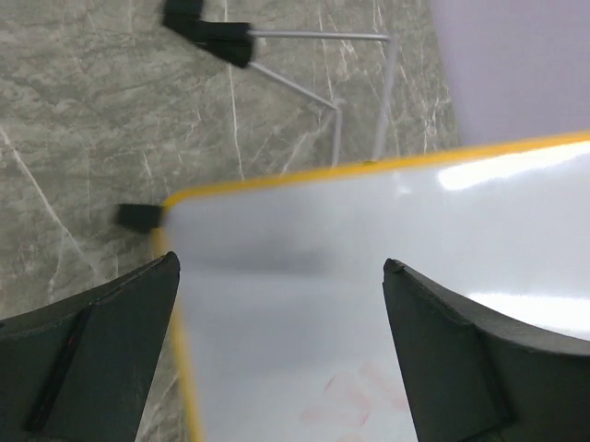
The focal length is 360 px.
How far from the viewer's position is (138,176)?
0.245 metres

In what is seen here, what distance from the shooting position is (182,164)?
0.869 ft

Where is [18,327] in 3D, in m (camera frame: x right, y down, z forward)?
(-0.058, 0.022, 0.075)

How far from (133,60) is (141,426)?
0.812 feet

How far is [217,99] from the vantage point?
286mm

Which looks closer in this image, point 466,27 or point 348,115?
point 348,115

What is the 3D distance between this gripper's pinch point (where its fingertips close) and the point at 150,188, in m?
0.143

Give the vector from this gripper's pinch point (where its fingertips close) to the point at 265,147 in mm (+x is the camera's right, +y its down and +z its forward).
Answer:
(-18, -83, 164)

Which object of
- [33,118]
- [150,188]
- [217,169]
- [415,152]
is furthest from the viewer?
[415,152]

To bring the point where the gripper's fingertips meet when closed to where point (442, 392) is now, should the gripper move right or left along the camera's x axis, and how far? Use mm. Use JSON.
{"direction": "right", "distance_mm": 43}

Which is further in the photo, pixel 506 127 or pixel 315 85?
pixel 506 127

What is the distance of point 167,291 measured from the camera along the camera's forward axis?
137 mm

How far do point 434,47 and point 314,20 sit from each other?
23.9 centimetres

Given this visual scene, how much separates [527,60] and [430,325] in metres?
0.549

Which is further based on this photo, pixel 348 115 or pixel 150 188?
pixel 348 115

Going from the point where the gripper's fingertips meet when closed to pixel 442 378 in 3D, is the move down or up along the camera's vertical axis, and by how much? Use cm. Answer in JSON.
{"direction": "down", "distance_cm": 2.1}

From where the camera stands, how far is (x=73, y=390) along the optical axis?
8.1cm

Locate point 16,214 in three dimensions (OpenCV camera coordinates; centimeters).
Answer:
(-15.7, -0.5, 20.1)

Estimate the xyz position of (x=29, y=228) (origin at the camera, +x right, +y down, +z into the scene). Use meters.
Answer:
(-0.151, 0.003, 0.205)

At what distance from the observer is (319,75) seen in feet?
1.181

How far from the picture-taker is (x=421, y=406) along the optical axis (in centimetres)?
10.4

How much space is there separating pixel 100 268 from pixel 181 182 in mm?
79

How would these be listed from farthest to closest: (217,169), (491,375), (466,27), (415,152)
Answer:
(466,27), (415,152), (217,169), (491,375)

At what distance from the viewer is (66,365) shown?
7.8 centimetres

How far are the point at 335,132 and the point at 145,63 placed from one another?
18.8cm

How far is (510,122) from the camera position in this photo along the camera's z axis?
0.520 meters

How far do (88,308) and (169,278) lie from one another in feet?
0.165
